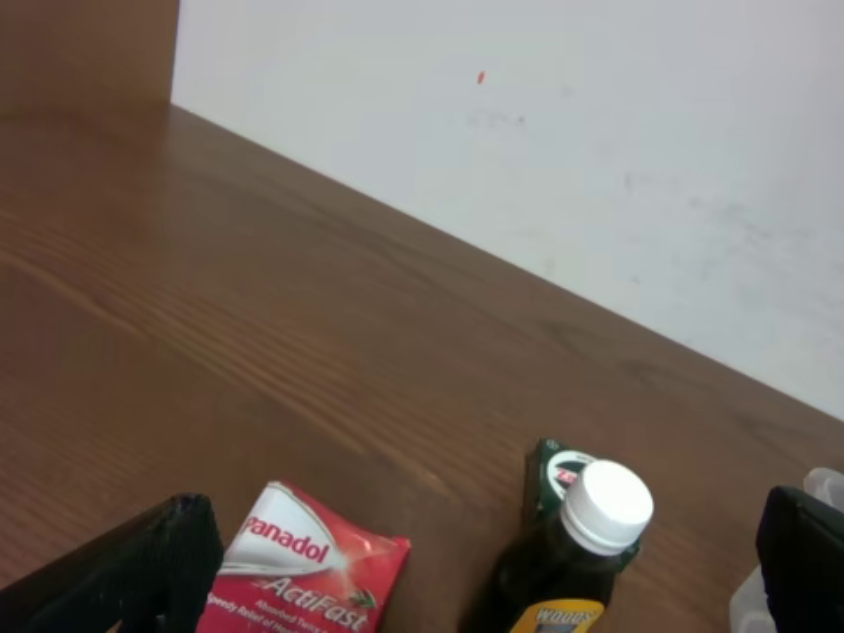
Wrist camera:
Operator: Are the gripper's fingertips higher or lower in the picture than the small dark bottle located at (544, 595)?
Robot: The gripper's fingertips are higher in the picture.
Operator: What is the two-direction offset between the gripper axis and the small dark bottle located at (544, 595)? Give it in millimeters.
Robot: It's 27 millimeters to the right and 119 millimeters down.
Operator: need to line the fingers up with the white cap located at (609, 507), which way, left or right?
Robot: For the white cap located at (609, 507), it's right.
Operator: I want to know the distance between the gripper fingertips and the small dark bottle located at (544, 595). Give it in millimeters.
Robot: 145 millimeters from the fingertips.
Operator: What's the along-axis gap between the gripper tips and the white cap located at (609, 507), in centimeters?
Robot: Approx. 8.2 centimeters.
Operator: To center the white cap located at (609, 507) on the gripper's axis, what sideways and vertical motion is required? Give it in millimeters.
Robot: To center the white cap located at (609, 507) on the tool axis, the gripper moves 48 millimeters to the right and 78 millimeters down.
